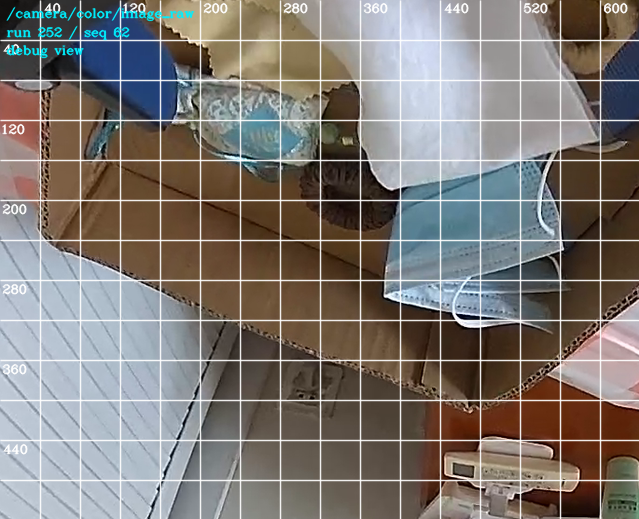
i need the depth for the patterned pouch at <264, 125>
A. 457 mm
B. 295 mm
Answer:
B. 295 mm
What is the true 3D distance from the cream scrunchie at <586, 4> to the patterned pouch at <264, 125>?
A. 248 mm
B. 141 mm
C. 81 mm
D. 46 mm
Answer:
B. 141 mm
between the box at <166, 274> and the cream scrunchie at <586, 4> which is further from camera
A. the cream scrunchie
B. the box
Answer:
B. the box
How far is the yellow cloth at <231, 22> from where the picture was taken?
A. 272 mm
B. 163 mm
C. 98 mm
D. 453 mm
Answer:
A. 272 mm
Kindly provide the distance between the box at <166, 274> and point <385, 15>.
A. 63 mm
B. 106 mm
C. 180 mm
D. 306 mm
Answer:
C. 180 mm
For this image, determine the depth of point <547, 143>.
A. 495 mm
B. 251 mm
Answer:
B. 251 mm
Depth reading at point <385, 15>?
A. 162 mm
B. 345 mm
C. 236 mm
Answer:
C. 236 mm
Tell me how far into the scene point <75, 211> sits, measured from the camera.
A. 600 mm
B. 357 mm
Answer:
B. 357 mm
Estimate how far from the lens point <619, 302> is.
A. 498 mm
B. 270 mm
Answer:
B. 270 mm
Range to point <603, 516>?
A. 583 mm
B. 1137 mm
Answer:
A. 583 mm
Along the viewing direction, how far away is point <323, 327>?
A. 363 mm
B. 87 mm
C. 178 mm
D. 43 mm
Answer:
A. 363 mm
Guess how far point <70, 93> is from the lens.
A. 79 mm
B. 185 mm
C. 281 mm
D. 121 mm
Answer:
C. 281 mm
